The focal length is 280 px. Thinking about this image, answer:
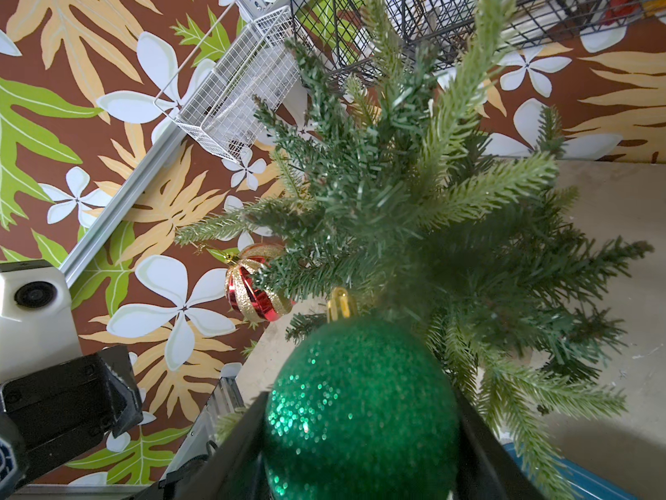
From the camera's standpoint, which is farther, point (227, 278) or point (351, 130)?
point (227, 278)

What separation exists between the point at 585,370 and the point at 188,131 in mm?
670

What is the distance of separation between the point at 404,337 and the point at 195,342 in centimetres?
77.1

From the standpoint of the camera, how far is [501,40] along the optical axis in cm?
9.2

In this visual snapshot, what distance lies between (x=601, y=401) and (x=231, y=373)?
81.9 cm

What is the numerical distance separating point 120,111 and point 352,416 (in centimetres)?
68.4

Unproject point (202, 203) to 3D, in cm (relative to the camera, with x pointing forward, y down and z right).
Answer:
(66.4, -9.9, -29.1)

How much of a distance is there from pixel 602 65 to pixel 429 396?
1.499 feet

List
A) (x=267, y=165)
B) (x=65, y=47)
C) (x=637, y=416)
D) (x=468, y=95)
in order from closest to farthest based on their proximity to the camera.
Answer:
(x=468, y=95)
(x=637, y=416)
(x=65, y=47)
(x=267, y=165)

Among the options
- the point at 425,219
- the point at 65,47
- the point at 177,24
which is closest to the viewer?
the point at 425,219

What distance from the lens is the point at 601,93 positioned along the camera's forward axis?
0.335 metres

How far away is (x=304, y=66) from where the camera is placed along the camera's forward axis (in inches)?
5.95

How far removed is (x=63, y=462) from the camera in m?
0.227

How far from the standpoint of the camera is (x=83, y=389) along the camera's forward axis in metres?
0.245

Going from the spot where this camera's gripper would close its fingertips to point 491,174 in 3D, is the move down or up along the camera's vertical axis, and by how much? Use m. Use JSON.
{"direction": "up", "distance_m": 0.083}

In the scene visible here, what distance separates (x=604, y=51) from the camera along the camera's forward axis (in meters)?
0.300

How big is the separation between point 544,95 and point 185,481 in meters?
0.536

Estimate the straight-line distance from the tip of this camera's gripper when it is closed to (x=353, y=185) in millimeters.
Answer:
79

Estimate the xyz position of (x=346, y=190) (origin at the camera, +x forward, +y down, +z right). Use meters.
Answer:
(0.116, -0.023, 0.006)

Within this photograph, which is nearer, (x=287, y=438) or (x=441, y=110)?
(x=287, y=438)

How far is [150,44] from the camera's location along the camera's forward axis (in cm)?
55.0

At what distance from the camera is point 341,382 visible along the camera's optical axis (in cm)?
7.0

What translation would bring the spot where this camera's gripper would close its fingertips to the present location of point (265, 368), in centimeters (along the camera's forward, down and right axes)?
(59.7, 21.6, -16.7)

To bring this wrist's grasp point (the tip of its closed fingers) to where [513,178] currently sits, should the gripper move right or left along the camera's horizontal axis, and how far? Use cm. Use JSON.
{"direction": "right", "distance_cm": 7.0}

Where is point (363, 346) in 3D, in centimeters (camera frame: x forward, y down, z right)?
(7.5, 2.4, 0.8)

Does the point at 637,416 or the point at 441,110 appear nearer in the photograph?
the point at 441,110

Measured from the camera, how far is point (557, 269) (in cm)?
15.4
